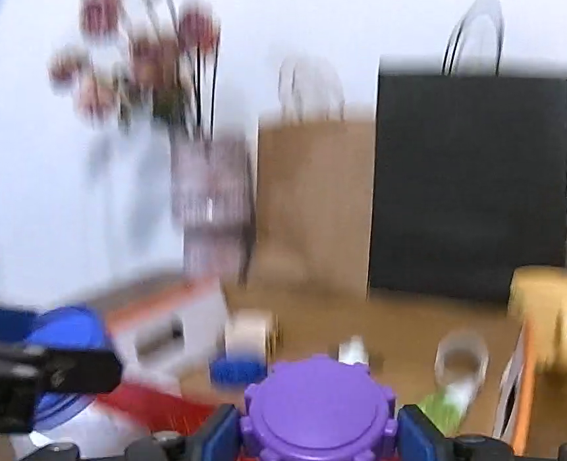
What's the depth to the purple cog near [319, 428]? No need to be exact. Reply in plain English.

Seen from the camera, the purple cog near [319, 428] lies at a depth of 131 mm.

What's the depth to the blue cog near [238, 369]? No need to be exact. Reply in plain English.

Seen from the camera, the blue cog near [238, 369] lies at a depth of 431 mm.

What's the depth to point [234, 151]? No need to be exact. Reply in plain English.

Seen from the camera, point [234, 151] lies at a depth of 754 mm.

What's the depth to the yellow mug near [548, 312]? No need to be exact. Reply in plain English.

Seen from the camera, the yellow mug near [548, 312] lies at a depth of 426 mm.

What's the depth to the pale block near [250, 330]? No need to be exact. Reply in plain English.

Seen from the camera, the pale block near [250, 330] lies at a depth of 481 mm.

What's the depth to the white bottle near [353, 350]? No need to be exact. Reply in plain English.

Seen from the camera, the white bottle near [353, 350] lies at a depth of 454 mm.

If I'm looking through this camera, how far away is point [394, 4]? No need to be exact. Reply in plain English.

Relative to the camera, point [394, 4] sits at a depth of 683 mm.

